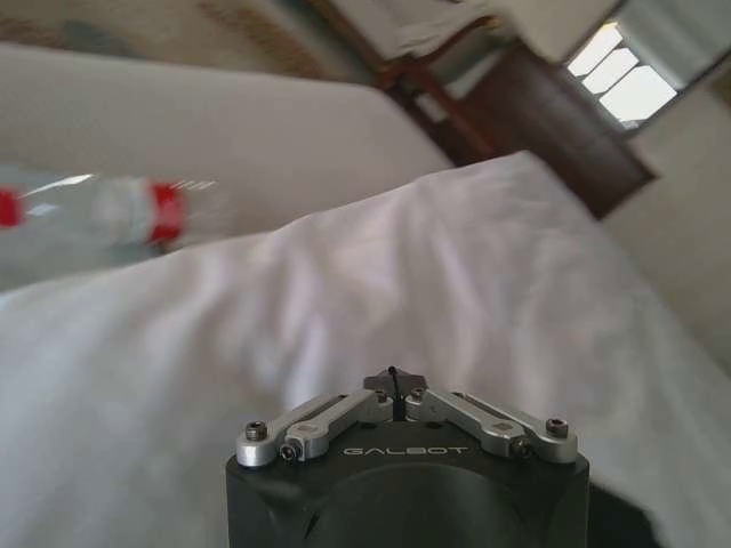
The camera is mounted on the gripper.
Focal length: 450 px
Between point (272, 343) and point (215, 399), how far is it? (Unit: cm)
Answer: 5.2 cm
Is point (182, 422) further away from the camera than point (657, 418)?
Answer: no
Going by depth from the camera, is point (272, 343) the nearer one relative to point (63, 445)?
Answer: no
Can you measure point (63, 445) to point (182, 422)? (Unit: cm)
Answer: 4.2 cm
How much extra distance from the camera does point (435, 31) have compared with point (215, 399)? (Unit: cm)
Answer: 242.3 cm
depth from camera for point (110, 344)
(Unit: cm)
Answer: 18.6 cm
